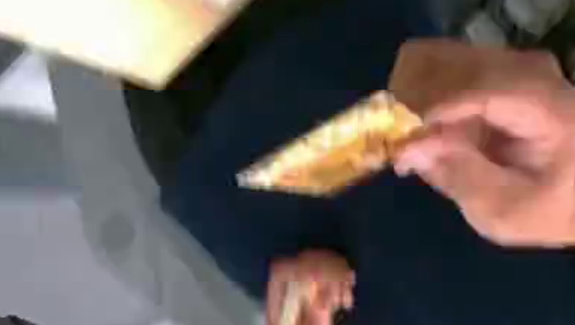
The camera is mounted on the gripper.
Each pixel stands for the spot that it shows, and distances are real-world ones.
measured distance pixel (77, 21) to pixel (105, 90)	46 inches.
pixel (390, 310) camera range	23 inches.
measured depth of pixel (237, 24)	26 inches.
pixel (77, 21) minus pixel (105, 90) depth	-44 inches.
